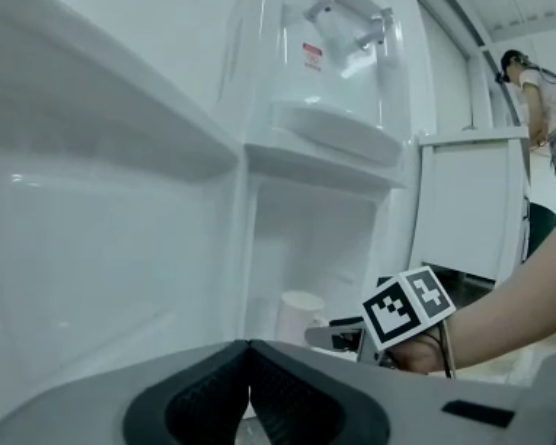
Query: The surface at (240, 114) to the surface at (253, 29), how far (metres)? Round it. Digits only.
Result: 0.13
Query: At which pixel can you see the cup, and how far away, in metres?
Result: (300, 314), 0.36 m
Query: Say how far the surface at (297, 229) is from the surface at (137, 101). I need it in metres. Round it. Digits only.
Result: 0.40
